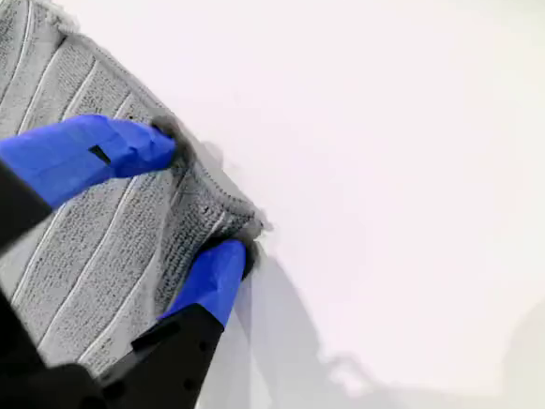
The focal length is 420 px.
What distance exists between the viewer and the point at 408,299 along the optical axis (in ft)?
0.431

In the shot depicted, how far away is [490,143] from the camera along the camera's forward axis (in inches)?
4.86

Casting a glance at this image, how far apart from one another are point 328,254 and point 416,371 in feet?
0.143

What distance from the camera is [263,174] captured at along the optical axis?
0.497 ft

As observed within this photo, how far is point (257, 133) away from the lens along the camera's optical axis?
153 millimetres

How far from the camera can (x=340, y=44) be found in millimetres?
142

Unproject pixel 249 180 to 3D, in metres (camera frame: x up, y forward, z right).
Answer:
(0.009, 0.154, -0.008)

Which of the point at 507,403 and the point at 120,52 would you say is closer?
the point at 507,403

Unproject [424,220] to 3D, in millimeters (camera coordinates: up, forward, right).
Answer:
(-5, 130, 46)

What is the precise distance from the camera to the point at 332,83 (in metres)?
0.142

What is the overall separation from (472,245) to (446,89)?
0.047 m

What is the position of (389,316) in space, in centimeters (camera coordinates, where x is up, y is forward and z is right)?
(-3.5, 13.3, 3.7)

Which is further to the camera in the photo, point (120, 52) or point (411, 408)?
point (120, 52)

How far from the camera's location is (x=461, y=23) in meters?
0.127

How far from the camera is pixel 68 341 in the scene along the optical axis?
0.536 ft

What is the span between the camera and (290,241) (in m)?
0.147

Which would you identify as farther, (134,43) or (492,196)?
(134,43)

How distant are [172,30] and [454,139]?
4.54 inches

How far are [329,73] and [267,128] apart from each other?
0.028 meters

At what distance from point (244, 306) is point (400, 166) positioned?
73mm

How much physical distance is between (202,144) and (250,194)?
0.094 feet
